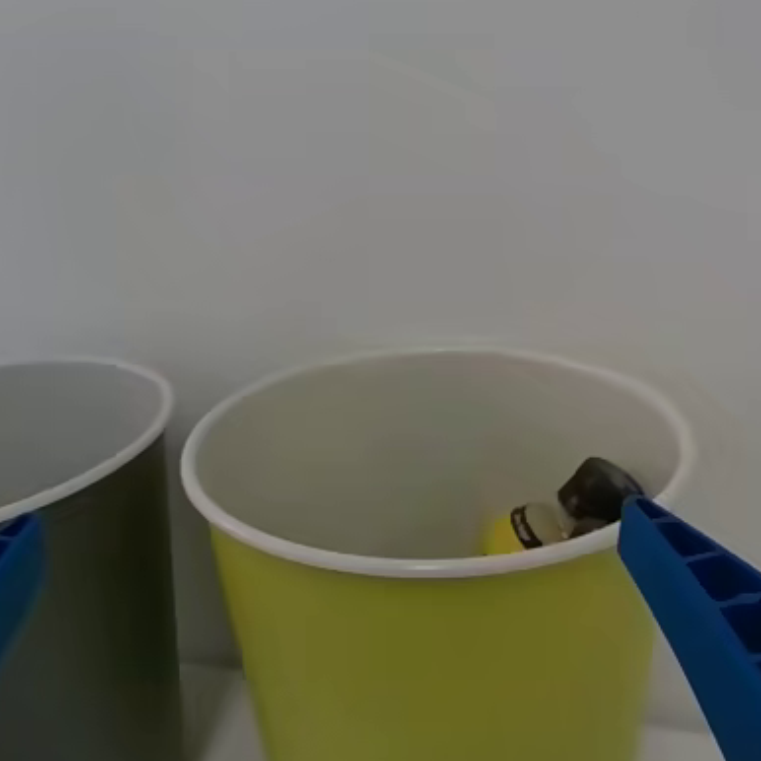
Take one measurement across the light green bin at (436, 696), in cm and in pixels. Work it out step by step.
True size: about 15.9 cm
Edge pixels: (237, 638), (653, 638)
Size in the image = 653 - 237 = 416 px
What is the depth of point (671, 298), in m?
0.388
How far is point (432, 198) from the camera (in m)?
0.406
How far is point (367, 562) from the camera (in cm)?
24.1
